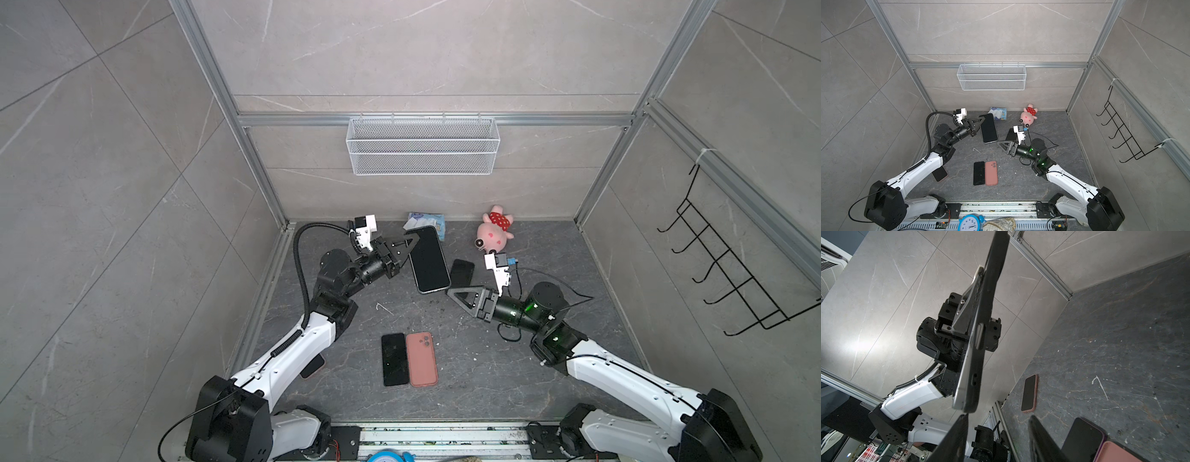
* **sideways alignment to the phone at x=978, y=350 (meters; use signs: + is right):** -0.012
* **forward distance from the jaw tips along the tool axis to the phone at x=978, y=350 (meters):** 0.016
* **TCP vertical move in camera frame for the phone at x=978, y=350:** up
